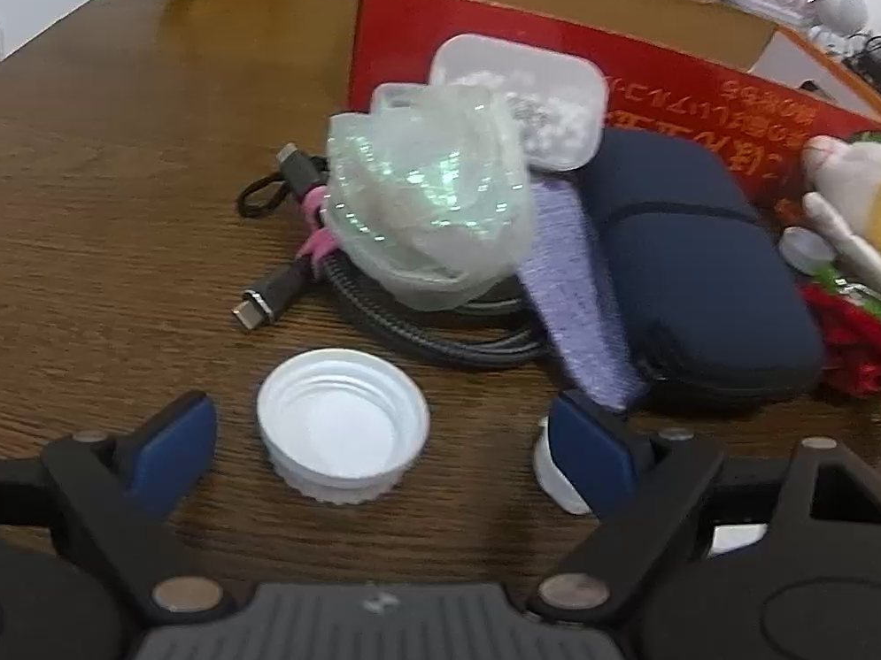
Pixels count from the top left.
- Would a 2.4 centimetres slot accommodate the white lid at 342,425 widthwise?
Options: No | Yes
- No
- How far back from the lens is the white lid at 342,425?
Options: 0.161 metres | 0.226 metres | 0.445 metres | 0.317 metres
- 0.161 metres
